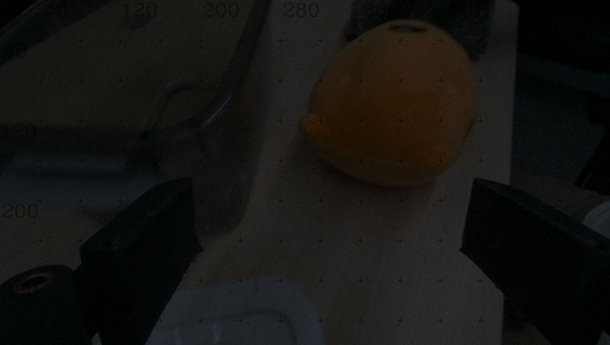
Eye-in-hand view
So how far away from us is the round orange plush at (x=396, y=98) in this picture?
0.210 m.
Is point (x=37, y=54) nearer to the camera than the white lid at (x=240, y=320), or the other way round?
The white lid at (x=240, y=320).
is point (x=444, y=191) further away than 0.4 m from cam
No.
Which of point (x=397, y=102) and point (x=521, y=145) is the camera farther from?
Point (x=521, y=145).
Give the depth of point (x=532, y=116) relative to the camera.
1.252 m.
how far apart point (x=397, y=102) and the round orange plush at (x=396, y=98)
0.003 m.
